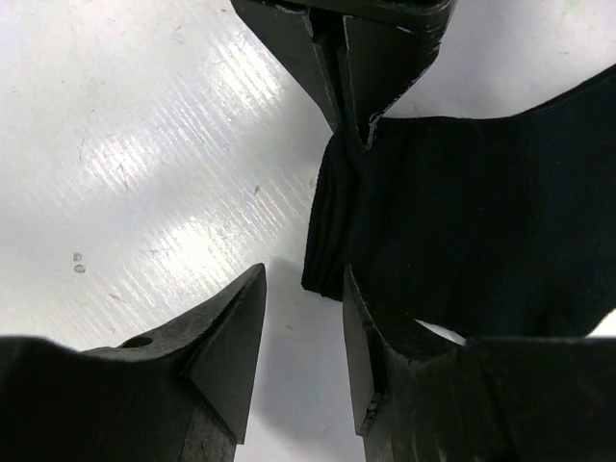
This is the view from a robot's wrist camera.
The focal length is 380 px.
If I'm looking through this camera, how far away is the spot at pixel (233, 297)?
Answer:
About 10.6 centimeters
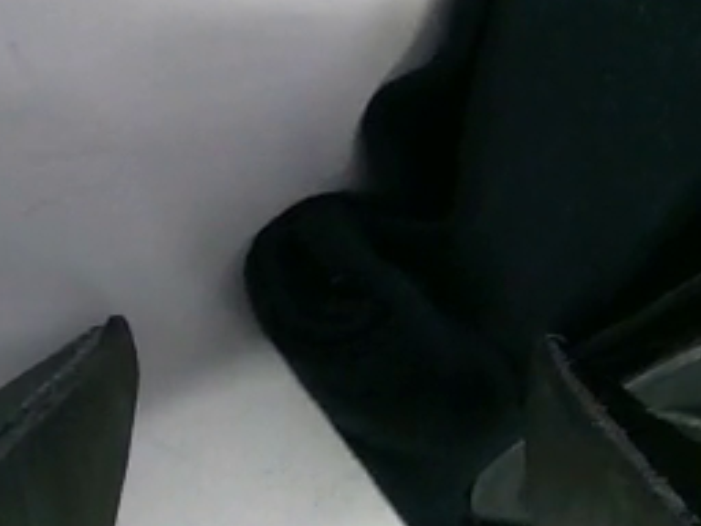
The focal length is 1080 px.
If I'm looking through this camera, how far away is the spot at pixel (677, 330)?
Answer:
About 17.8 centimeters
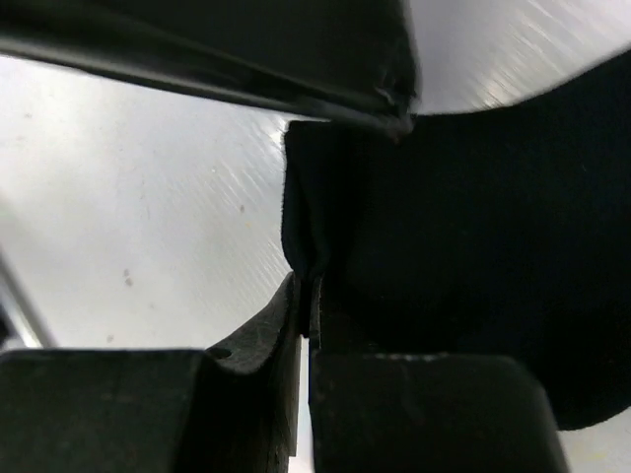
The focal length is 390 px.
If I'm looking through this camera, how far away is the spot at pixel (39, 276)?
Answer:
About 23.1 centimeters
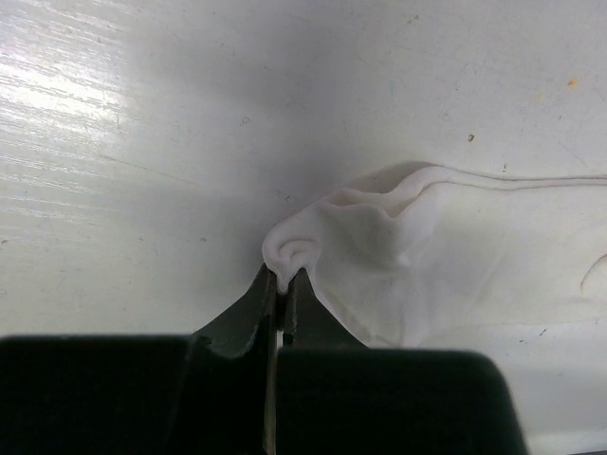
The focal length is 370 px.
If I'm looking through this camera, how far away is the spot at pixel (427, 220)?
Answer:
About 16.0 centimeters
